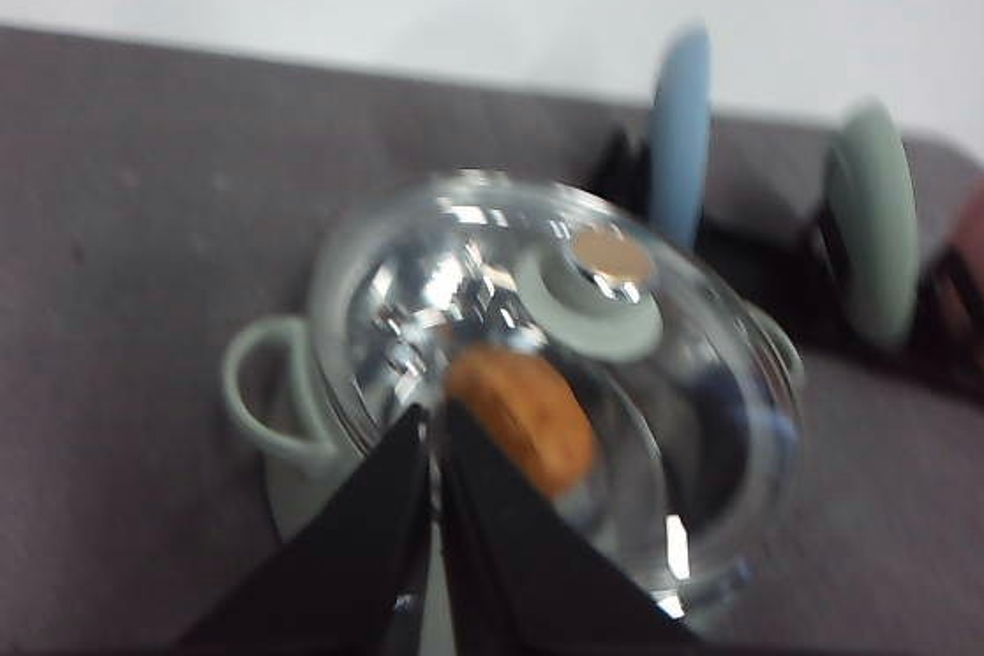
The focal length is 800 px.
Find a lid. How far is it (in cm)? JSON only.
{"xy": [471, 258], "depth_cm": 47.1}
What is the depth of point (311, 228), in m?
0.611
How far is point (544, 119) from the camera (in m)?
0.850
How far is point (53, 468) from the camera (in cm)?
41.8
